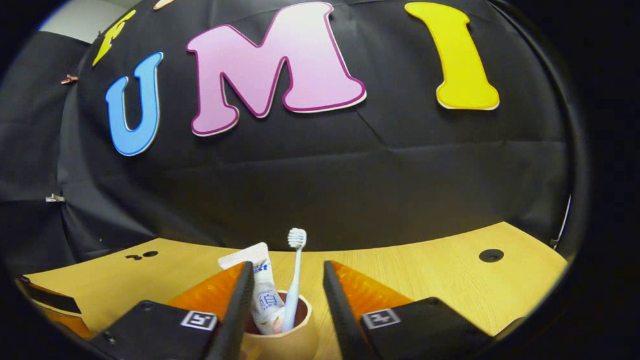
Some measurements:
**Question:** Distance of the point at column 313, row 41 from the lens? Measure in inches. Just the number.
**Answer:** 12.4

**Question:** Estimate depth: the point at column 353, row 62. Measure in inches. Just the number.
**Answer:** 12.8

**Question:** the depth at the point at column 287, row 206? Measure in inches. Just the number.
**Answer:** 16.6

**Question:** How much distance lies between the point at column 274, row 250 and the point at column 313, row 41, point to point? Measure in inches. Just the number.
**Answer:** 21.2

